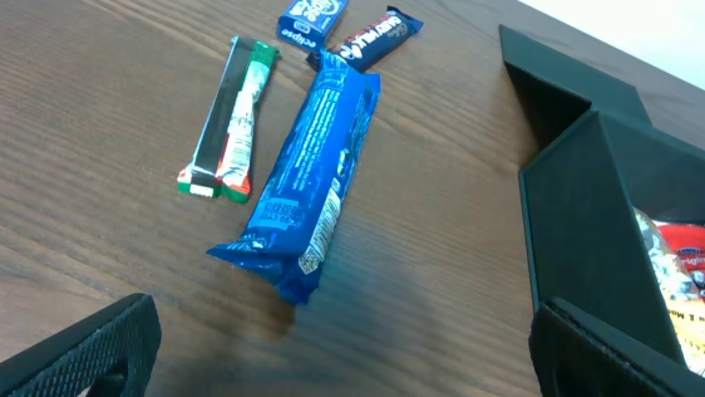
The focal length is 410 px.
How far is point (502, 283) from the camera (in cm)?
26.7
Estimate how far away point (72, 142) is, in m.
0.223
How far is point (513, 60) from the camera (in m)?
0.446
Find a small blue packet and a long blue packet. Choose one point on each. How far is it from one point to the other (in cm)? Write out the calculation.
Small blue packet: at (306, 21), depth ≈ 32.4 cm
Long blue packet: at (279, 249), depth ≈ 18.6 cm
Offset in the image plane ≈ 15.5 cm
Depth offset = 32.4 − 18.6 = 13.8 cm
Distance = √(offset in the image plane² + depth offset²) = √(15.5² + 13.8²) = 20.8 cm
